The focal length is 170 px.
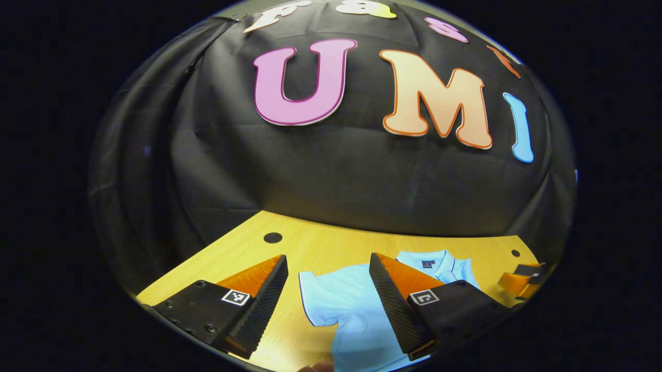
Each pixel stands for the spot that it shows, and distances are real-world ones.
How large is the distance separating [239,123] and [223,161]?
6.32 inches

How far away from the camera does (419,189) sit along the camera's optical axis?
1.290ft

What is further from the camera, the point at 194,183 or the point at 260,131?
the point at 194,183

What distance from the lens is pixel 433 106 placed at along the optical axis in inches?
11.73

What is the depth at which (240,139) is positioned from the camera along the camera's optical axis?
0.42 metres

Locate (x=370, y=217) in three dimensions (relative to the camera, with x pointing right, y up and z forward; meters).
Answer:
(0.113, -0.095, 0.464)

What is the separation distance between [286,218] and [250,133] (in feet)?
1.06

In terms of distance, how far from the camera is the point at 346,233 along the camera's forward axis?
461 mm

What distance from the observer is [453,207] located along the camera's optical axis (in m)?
0.39

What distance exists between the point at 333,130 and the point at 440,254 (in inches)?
18.11

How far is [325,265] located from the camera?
0.34 metres

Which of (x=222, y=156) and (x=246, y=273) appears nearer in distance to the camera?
(x=246, y=273)

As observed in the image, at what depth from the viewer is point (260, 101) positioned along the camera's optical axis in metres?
0.36

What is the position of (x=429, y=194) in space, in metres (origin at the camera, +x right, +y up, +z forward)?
(0.266, -0.017, 0.392)

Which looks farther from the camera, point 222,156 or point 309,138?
point 222,156

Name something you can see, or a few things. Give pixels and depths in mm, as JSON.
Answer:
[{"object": "spread sleeve", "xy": [323, 299], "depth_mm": 238}]

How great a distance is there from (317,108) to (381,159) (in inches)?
8.34

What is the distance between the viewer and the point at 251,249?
0.36 m
